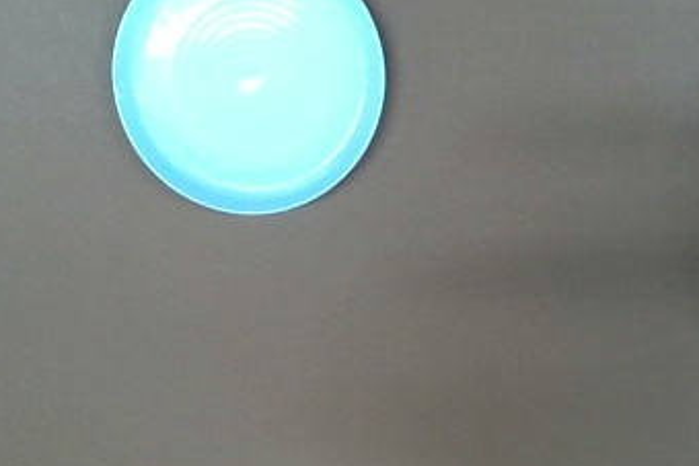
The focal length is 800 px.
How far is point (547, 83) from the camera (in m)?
0.55
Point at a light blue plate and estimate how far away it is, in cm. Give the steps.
Pixel: (245, 58)
Opposite edges: (114, 75), (383, 75)
Apparent size = 383 - 114 = 269 px
Real size: about 18.4 cm
Distance = focal length * real size / apparent size = 800 * 18.4 / 269 = 54.7 cm
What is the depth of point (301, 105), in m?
0.55
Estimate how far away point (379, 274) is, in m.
0.58
